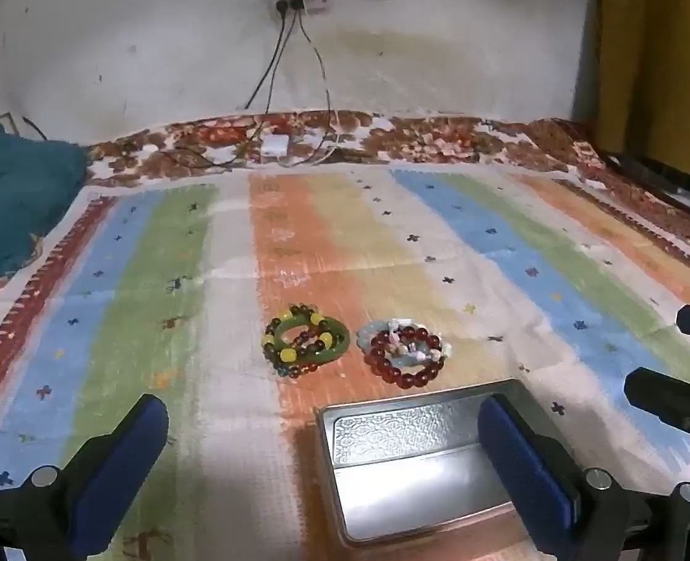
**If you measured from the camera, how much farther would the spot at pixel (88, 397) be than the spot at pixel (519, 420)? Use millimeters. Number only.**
185

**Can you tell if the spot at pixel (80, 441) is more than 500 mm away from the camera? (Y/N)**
N

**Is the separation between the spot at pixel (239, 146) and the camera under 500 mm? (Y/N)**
N

